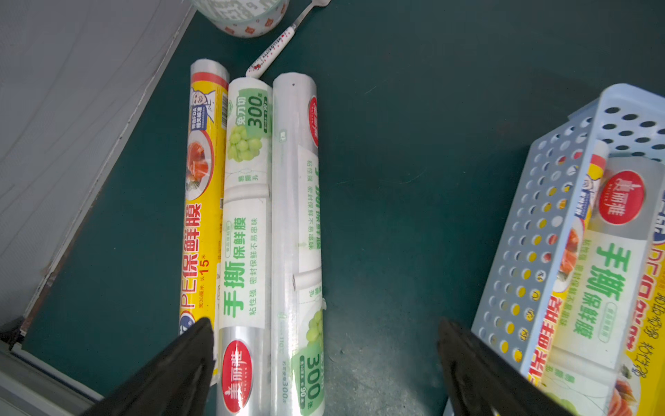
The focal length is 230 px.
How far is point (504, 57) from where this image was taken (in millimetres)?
282

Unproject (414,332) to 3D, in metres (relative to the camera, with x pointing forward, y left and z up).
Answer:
(0.238, -0.086, -0.124)

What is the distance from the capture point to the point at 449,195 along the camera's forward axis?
0.26 meters

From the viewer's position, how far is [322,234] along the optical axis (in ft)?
0.84

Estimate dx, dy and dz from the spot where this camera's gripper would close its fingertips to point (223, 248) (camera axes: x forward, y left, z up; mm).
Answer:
(117, 97, 12)

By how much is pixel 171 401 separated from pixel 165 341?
22.0 centimetres

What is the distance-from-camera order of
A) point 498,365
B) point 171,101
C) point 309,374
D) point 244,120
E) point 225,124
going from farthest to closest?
point 171,101
point 225,124
point 244,120
point 309,374
point 498,365

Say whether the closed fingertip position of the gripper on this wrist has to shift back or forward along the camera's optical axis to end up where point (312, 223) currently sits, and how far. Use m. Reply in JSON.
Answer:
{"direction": "forward", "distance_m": 0.121}

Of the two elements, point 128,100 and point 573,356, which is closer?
point 573,356

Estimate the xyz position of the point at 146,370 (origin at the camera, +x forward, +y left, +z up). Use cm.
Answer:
(6.7, 5.3, -4.5)

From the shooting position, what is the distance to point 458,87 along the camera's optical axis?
0.28 m

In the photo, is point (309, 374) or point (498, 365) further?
point (309, 374)

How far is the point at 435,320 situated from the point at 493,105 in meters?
0.24

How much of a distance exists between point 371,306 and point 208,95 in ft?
0.88

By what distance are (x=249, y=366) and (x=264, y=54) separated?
0.31 m

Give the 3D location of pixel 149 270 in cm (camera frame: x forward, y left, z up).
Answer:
(25.4, 19.7, -6.8)

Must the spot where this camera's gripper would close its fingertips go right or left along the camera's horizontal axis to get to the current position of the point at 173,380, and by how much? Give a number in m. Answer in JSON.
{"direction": "left", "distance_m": 0.048}

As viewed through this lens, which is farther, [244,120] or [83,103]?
[83,103]

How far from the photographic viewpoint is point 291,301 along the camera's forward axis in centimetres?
20.0

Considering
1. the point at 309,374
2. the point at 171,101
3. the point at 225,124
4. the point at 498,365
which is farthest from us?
the point at 171,101

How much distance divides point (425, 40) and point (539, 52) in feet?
0.45

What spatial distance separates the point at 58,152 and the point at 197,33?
0.669 feet

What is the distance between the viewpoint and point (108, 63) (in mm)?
275

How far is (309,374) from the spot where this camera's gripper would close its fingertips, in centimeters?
12.8

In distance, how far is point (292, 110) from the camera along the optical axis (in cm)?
22.7

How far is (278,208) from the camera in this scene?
216 millimetres

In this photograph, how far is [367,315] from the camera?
24.2 centimetres
